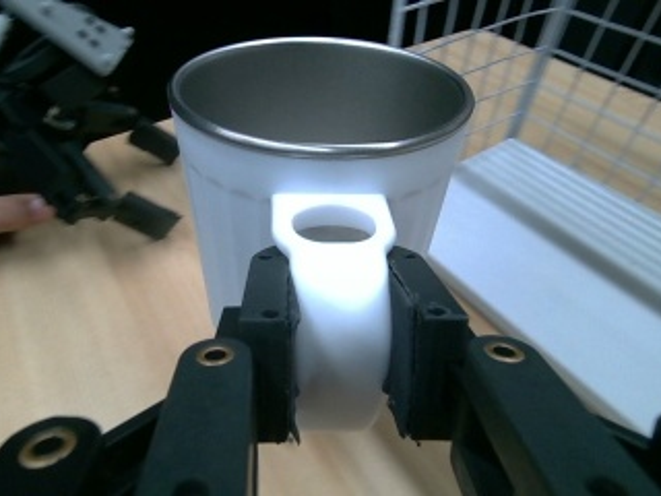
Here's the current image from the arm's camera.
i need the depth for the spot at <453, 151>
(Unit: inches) approximately 4.3 inches
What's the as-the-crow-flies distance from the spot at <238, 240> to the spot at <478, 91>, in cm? approximately 41.2 centimeters
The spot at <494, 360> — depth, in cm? approximately 6.7 centimeters
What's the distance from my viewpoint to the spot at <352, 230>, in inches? approximately 3.9 inches
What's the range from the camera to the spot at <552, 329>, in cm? approximately 24.9 centimeters
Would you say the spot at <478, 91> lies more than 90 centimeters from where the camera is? no
